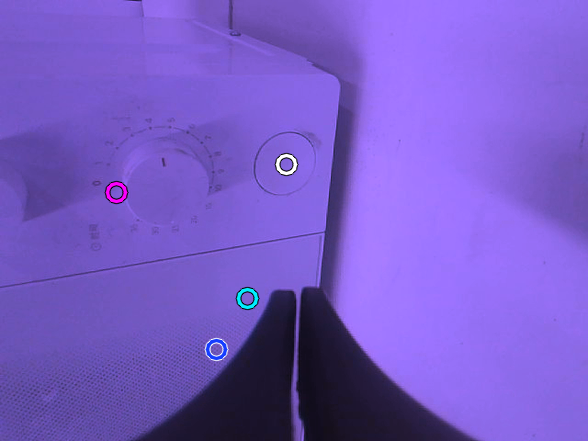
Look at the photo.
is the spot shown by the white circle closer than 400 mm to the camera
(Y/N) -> Y
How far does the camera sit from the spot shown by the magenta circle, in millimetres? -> The camera is 212 mm from the spot shown by the magenta circle.
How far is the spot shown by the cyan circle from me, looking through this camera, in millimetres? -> Somewhere near 271 mm.
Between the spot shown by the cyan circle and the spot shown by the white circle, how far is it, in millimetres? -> Somewhere around 85 mm.
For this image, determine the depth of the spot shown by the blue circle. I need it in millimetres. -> Depth: 278 mm.
